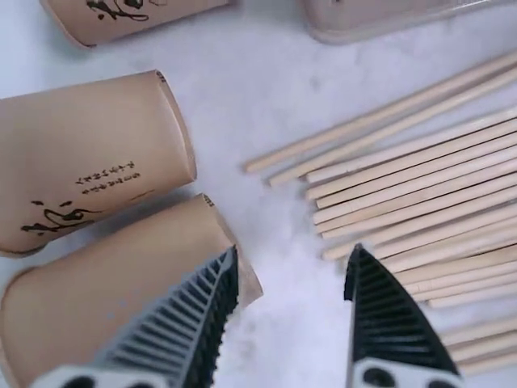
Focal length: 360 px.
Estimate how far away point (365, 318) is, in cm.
9.2
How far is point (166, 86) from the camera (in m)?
0.168
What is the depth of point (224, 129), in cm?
20.1
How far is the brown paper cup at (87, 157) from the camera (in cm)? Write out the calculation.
Real size: about 6.0 cm
Endpoints: (75, 86), (99, 219)
Size in pixels = sqrt((99 - 75)^2 + (219 - 86)^2) = 135 px
Distance from the camera = focal length * real size / size in pixels = 360 * 6.0 / 135 = 16.0 cm
